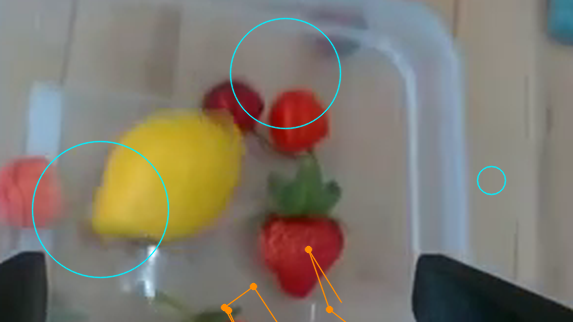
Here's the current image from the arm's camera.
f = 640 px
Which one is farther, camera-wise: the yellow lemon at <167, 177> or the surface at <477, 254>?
the surface at <477, 254>

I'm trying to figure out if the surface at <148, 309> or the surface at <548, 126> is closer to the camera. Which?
the surface at <148, 309>

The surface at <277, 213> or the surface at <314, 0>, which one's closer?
the surface at <277, 213>

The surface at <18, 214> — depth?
about 20.8 cm

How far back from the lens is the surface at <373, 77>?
about 29.9 cm

